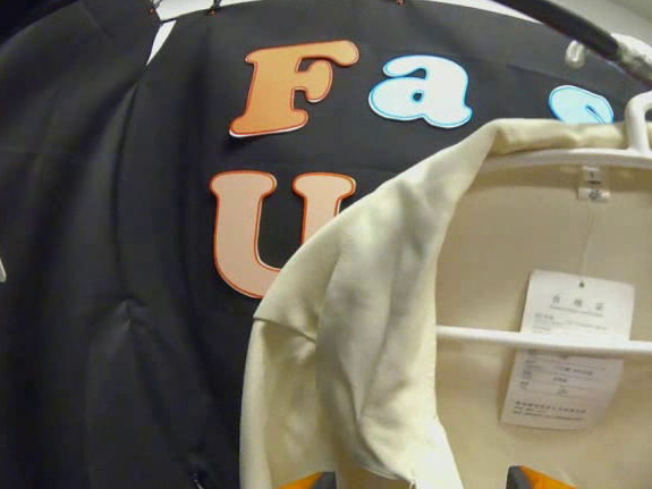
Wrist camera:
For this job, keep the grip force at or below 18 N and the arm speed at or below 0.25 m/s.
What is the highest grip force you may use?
The highest grip force you may use is 18 N.

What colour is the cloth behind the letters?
The cloth is black.

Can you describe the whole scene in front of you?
A cream garment with a paper tag inside hangs from a white hanger on the right. Behind it is a dark cloth with orange, pink and pale blue letters on it, and part of a dark rod crosses the top right corner. Small orange and dark parts, likely your gripper's tips, show at the bottom edge.

how far apart pixel [614, 410] and pixel [417, 207]
I need it in mm. A rough figure will do.
145

Judging from the image, how far is the cream shirt located at [606, 432] from pixel [171, 331] (mm)? A rough figure will do.
916

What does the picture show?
A cream garment hangs on a white hanger in front of a black cloth backdrop decorated with large colourful letters.

